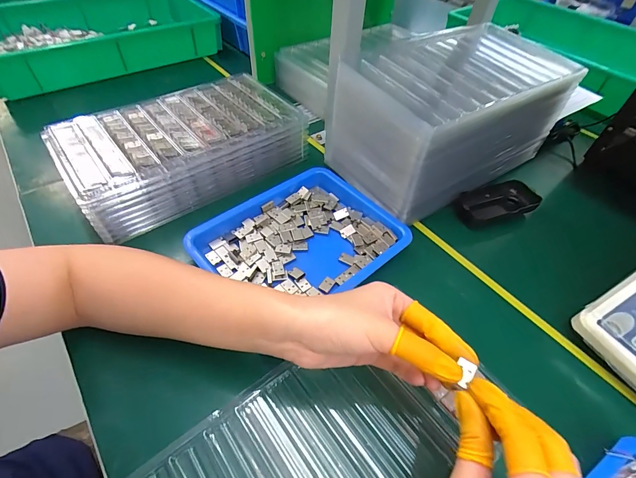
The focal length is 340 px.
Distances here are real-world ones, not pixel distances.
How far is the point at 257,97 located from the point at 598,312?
0.480 metres

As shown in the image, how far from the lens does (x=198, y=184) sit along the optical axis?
430 mm

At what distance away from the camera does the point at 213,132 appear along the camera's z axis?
1.466 feet

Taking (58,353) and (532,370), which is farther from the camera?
(58,353)

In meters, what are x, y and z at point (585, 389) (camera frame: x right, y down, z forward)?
(0.263, 0.148, 0.333)

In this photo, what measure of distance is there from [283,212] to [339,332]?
23.0 cm

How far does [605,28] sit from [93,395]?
3.721 feet

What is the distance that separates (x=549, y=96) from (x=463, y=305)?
274 mm

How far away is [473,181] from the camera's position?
445 millimetres

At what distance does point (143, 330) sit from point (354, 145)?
0.301 m

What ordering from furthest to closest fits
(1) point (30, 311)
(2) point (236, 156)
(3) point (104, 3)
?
(3) point (104, 3)
(2) point (236, 156)
(1) point (30, 311)

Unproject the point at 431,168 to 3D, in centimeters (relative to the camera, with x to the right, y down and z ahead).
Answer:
(12.2, -7.5, 36.2)

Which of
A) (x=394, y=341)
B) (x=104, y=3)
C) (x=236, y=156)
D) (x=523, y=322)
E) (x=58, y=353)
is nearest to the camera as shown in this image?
(x=394, y=341)

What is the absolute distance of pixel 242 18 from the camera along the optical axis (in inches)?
28.07

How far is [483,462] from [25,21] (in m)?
1.188

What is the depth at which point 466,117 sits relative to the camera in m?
0.336

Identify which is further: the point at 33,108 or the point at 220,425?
the point at 33,108

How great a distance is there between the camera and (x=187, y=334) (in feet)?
0.917

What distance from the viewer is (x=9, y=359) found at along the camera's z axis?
1.121 meters

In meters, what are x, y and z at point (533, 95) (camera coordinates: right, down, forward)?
(0.242, -0.161, 0.381)

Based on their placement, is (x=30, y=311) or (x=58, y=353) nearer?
(x=30, y=311)

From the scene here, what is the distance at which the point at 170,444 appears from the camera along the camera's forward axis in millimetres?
269

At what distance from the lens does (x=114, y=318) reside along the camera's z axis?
0.968ft
